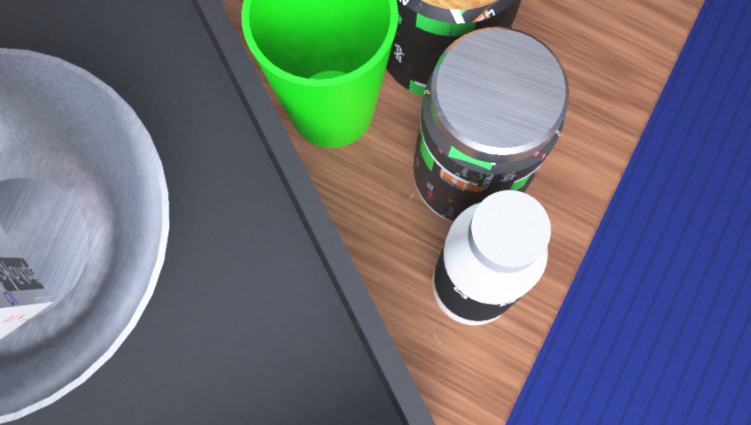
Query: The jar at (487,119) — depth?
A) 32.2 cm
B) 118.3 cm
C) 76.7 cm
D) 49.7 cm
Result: A) 32.2 cm
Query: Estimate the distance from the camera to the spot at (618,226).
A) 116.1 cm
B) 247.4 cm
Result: A) 116.1 cm
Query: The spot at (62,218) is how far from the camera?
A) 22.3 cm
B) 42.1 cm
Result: B) 42.1 cm
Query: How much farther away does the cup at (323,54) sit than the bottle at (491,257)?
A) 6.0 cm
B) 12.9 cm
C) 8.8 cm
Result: B) 12.9 cm
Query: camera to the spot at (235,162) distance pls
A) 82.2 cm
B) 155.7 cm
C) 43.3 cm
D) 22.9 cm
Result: C) 43.3 cm
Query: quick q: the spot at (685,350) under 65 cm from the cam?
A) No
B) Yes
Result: A) No
